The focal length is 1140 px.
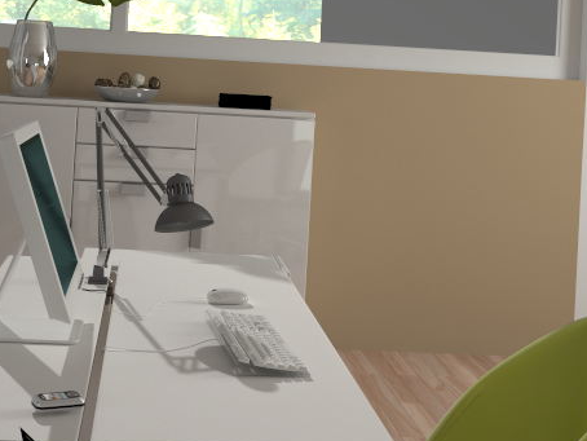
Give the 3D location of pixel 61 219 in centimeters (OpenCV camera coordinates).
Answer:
(-52, 0, 255)

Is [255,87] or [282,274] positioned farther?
[255,87]

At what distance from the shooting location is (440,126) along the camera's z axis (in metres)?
5.35

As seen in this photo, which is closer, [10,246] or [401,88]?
[10,246]

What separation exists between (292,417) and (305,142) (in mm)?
2983

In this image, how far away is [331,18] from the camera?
17.5 feet

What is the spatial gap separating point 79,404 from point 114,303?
0.87 metres

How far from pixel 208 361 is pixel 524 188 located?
11.1 ft

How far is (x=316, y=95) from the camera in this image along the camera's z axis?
5252 millimetres

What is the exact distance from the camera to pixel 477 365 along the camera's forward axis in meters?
5.32

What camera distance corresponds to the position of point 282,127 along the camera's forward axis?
488 cm

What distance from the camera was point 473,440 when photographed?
7.68 ft

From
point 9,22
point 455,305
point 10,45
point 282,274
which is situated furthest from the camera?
point 455,305

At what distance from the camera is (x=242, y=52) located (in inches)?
208

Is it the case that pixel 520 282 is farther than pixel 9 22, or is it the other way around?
pixel 520 282

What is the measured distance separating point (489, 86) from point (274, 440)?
374cm

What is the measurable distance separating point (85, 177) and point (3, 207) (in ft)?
1.20

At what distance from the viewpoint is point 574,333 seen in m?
2.43

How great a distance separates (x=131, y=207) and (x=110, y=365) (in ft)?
8.72

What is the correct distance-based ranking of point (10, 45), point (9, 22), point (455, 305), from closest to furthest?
1. point (10, 45)
2. point (9, 22)
3. point (455, 305)

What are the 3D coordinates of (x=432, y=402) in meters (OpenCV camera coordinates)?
(0.54, 0.70, 4.68)

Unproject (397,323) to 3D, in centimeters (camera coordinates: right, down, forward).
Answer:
(48, 47, 545)

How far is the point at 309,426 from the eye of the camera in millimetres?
1951
